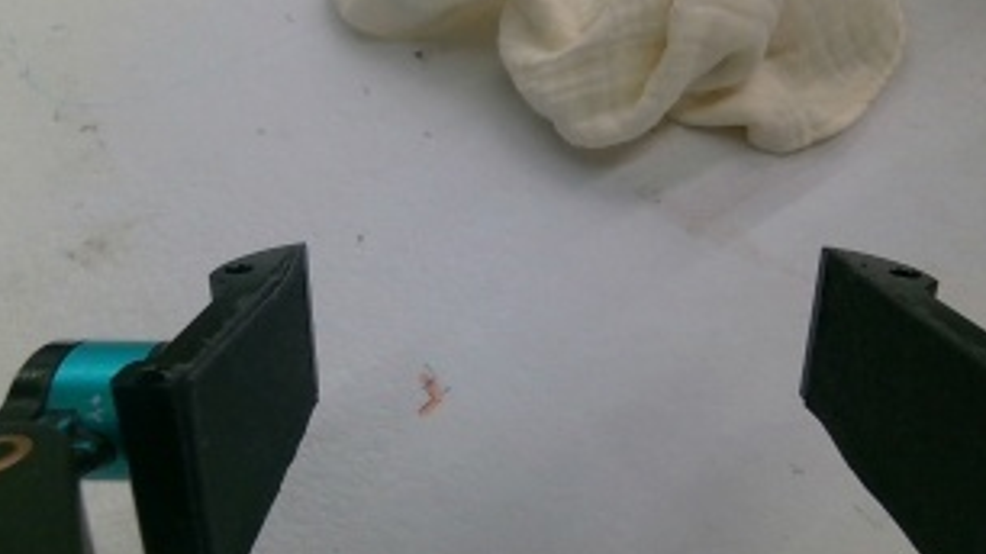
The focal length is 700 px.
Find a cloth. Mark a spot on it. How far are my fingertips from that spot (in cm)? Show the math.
Where the fingertips would meet: at (553, 300), depth ~ 11.4 cm
Cloth: at (691, 4), depth ~ 20.8 cm
Ahead = object depth - fingertip depth = 20.8 - 11.4 = 9.4 cm
Right of the fingertips ~ 4.9 cm
Down from the fingertips ~ -8.2 cm
Straight-line distance = sqrt(ahead**2 + right**2 + down**2) = sqrt(9.4**2 + 4.9**2 + (-8.2)**2) = 13.4 cm
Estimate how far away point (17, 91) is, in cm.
24.2
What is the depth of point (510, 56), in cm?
22.7
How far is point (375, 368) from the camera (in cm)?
17.6
